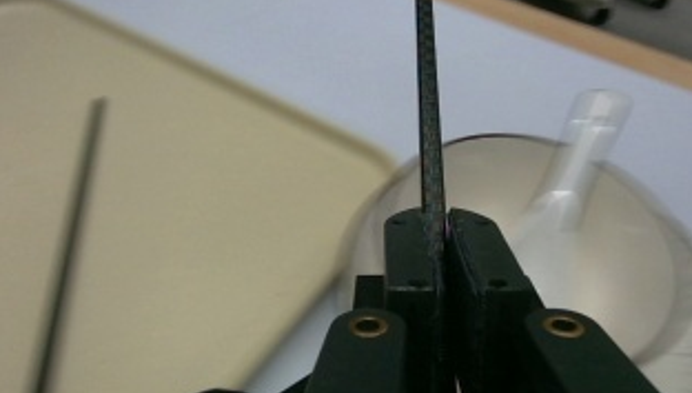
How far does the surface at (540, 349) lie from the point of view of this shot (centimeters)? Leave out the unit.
6.2
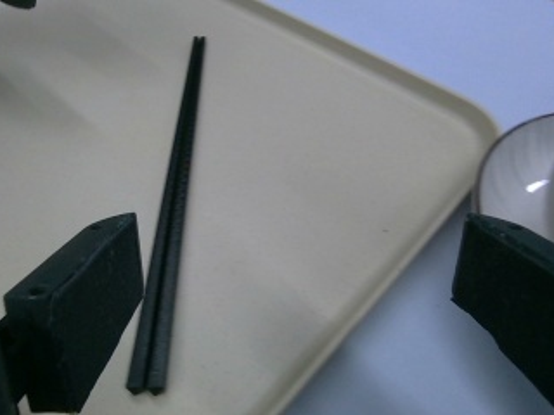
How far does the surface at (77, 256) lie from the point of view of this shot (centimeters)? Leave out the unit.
7.0
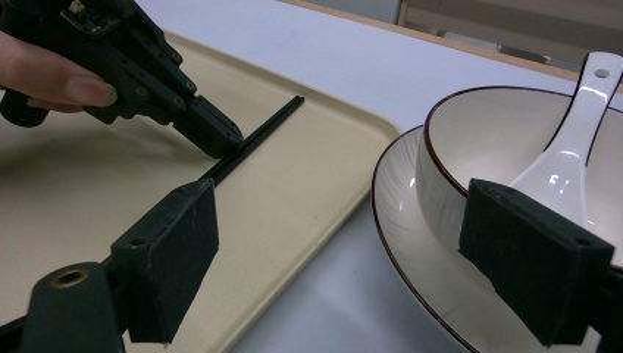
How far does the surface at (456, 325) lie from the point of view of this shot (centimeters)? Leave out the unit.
12.0
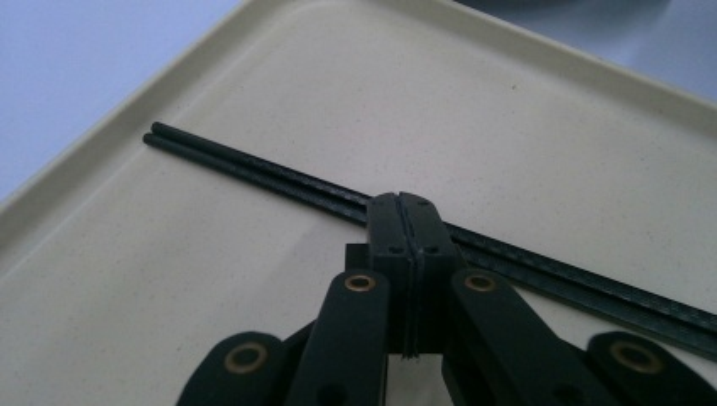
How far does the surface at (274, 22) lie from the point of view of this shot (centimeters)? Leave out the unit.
15.7
